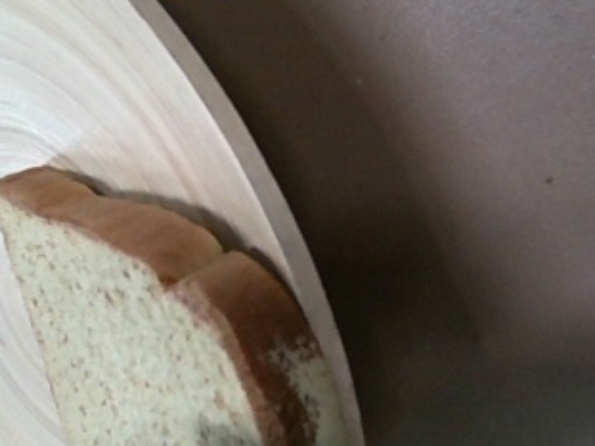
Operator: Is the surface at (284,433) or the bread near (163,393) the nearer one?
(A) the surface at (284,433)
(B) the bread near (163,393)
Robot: A
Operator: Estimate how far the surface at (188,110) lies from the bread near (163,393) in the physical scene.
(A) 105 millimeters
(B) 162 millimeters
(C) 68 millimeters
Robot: C
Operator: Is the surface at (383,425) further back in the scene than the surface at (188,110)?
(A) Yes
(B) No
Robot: A
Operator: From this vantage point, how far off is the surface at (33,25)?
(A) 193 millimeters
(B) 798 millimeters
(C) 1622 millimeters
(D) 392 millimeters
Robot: A
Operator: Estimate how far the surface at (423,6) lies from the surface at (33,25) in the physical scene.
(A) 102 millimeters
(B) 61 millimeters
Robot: A
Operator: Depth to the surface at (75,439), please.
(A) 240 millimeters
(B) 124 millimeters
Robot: A
